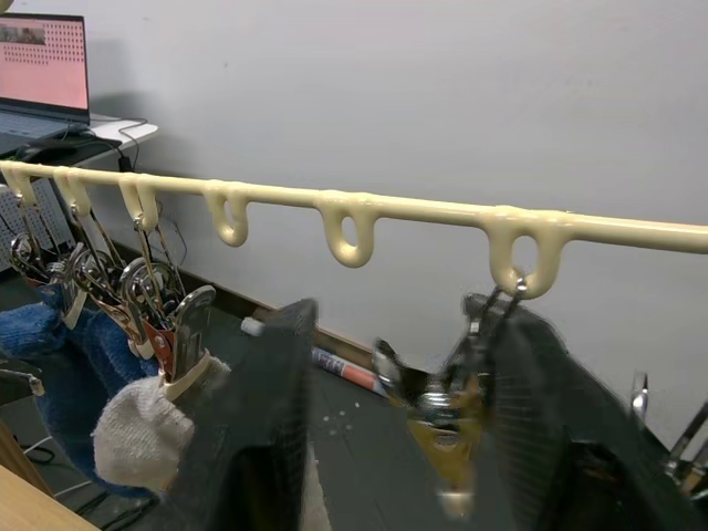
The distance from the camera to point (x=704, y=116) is 0.59 m.
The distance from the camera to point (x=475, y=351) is 0.10 m.
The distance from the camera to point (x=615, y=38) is 0.60 m.
